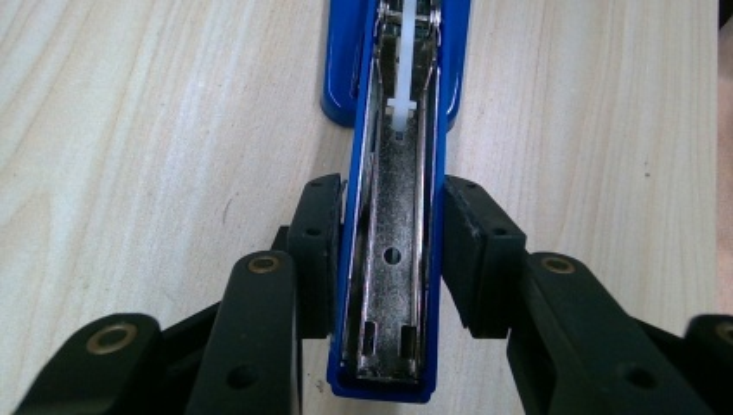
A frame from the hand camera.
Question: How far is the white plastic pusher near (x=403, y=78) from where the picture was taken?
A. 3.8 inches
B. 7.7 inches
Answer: A.

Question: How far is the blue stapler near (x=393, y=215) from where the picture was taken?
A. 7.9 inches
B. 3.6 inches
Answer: B.

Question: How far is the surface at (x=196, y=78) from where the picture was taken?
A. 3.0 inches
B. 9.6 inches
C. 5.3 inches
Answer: C.

